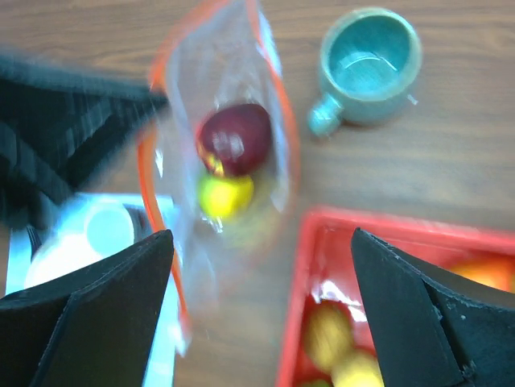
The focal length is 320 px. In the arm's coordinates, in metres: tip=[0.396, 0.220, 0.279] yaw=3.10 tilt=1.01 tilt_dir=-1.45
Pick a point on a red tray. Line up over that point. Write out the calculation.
Red tray: pixel (324, 276)
Going straight down, the gripper lands at: (307, 234)
Error right in the image ~ 0.010 m
Error up in the image ~ -0.052 m
Image right, in the arm's axes = (cos(yaw), sin(yaw)) = (cos(3.10), sin(3.10)) = (-0.999, 0.042)
Image up, in the arm's axes = (-sin(yaw), cos(yaw)) = (-0.042, -0.999)
Move = error right * image right + error up * image up = 0.010 * (-0.999, 0.042) + (-0.052) * (-0.042, -0.999) = (-0.008, 0.052) m
New position = tip + move = (0.396, 0.220) + (-0.008, 0.052) = (0.388, 0.272) m
Length of the move = sqrt((-0.008)**2 + 0.052**2) = 0.053 m
Already lined up (within 0.02 m)? 0.053 >= 0.02, so no
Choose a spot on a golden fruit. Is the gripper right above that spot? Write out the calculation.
Golden fruit: pixel (327, 332)
Going straight down, the gripper lands at: (307, 234)
Error right in the image ~ 0.015 m
Error up in the image ~ -0.107 m
Image right, in the arm's axes = (cos(yaw), sin(yaw)) = (cos(3.10), sin(3.10)) = (-0.999, 0.042)
Image up, in the arm's axes = (-sin(yaw), cos(yaw)) = (-0.042, -0.999)
Move = error right * image right + error up * image up = 0.015 * (-0.999, 0.042) + (-0.107) * (-0.042, -0.999) = (-0.010, 0.108) m
New position = tip + move = (0.396, 0.220) + (-0.010, 0.108) = (0.386, 0.328) m
Length of the move = sqrt((-0.010)**2 + 0.108**2) = 0.108 m
Lined up (within 0.02 m)? 0.108 >= 0.02, so no
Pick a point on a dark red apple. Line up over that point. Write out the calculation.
Dark red apple: pixel (235, 136)
Going straight down, the gripper lands at: (307, 234)
Error right in the image ~ -0.067 m
Error up in the image ~ 0.097 m
Image right, in the arm's axes = (cos(yaw), sin(yaw)) = (cos(3.10), sin(3.10)) = (-0.999, 0.042)
Image up, in the arm's axes = (-sin(yaw), cos(yaw)) = (-0.042, -0.999)
Move = error right * image right + error up * image up = -0.067 * (-0.999, 0.042) + 0.097 * (-0.042, -0.999) = (0.063, -0.100) m
New position = tip + move = (0.396, 0.220) + (0.063, -0.100) = (0.459, 0.120) m
Length of the move = sqrt(0.063**2 + (-0.100)**2) = 0.118 m
Already lined up (within 0.02 m)? 0.118 >= 0.02, so no
